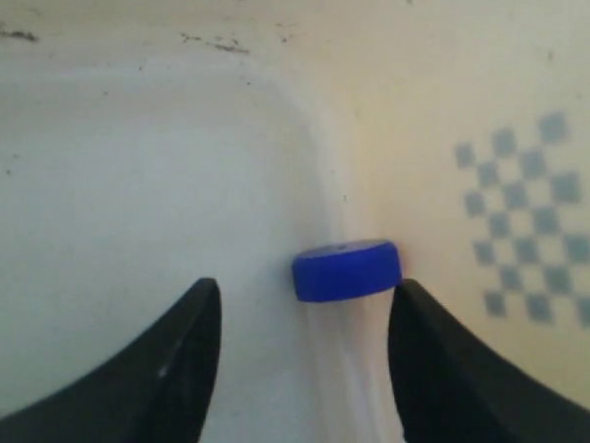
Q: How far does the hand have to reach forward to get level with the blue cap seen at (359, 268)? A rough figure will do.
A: about 2 centimeters
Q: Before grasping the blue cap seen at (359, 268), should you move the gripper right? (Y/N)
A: Y
